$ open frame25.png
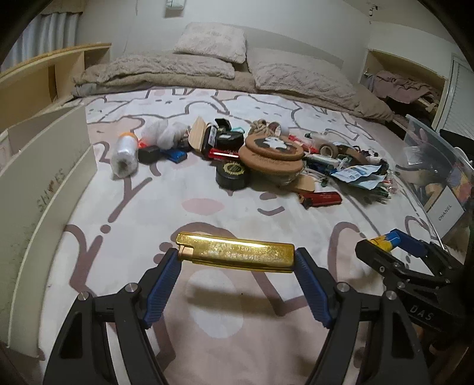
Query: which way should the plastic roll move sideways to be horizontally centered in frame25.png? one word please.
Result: right
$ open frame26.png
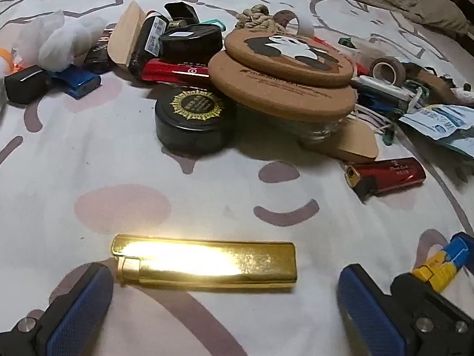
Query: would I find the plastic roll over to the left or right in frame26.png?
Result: right
